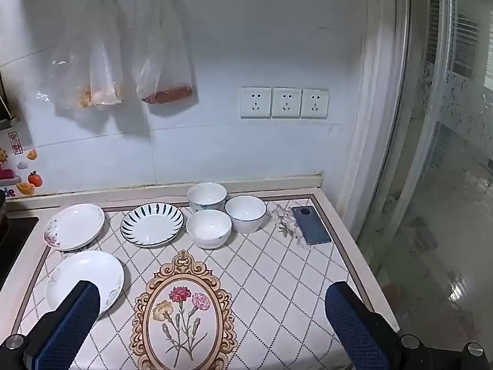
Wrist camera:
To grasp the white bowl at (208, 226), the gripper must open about 11.5 centimeters.
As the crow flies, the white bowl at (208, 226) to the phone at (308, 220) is 28.4 centimeters.
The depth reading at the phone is 73.9 centimeters.
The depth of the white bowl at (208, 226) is 71.0 centimeters.
